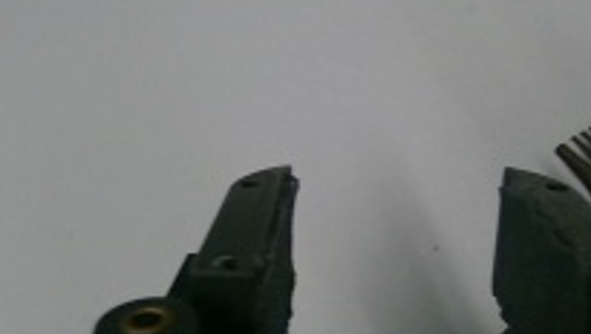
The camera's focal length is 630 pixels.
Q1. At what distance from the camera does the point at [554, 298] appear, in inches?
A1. 3.0in

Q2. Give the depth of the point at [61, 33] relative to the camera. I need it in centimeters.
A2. 21.5cm

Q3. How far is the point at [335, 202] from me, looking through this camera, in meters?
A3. 0.158m

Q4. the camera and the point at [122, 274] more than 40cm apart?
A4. nope

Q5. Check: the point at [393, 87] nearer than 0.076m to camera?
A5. nope

